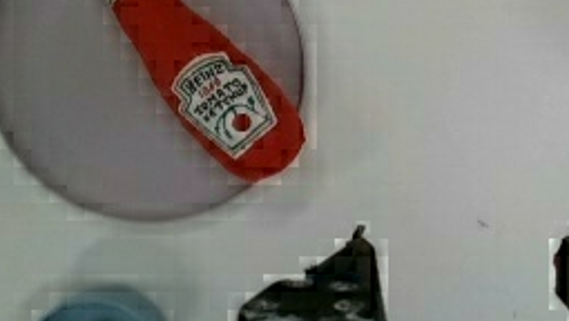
Point to a plate, then give the depth in inches.
[43, 125], 22.3 in
Give me the depth of the point at [411, 255]. Tell me briefly.
Looks like 21.5 in.
Estimate the distance from the camera to the point at [284, 257]. Tell me briefly.
I'd say 21.9 in.
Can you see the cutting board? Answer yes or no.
No.
Find the ketchup and give the pixel.
[197, 76]
